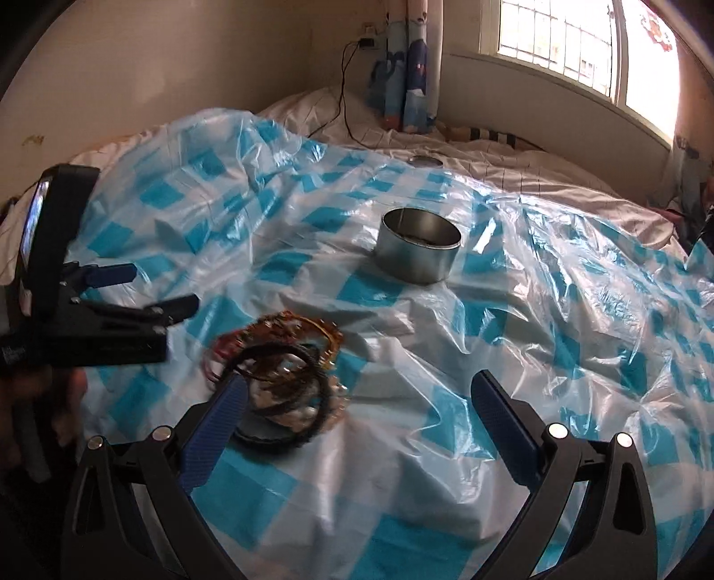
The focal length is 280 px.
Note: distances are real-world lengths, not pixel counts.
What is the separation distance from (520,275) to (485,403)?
241mm

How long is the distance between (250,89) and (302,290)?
95.9cm

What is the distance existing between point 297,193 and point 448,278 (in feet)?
0.902

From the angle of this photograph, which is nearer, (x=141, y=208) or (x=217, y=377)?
(x=217, y=377)

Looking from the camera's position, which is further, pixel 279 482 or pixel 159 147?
pixel 159 147

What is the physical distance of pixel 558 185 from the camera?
57.5 cm

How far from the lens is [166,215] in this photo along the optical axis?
0.300m

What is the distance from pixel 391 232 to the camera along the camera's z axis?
0.281 meters

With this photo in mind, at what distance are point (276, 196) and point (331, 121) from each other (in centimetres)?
52.7

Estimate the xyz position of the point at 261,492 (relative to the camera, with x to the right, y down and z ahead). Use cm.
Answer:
(-5.4, 10.9, 11.8)

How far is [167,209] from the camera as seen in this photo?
1.002 feet

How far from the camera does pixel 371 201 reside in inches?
16.59

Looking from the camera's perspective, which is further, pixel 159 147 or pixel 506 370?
pixel 159 147

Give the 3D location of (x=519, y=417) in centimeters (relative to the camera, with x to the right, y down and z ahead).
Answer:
(5.1, 3.8, 7.0)

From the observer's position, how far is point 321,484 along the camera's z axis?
129 millimetres

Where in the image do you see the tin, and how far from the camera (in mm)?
(420, 250), 274 mm

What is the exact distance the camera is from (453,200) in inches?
19.30

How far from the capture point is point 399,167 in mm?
610
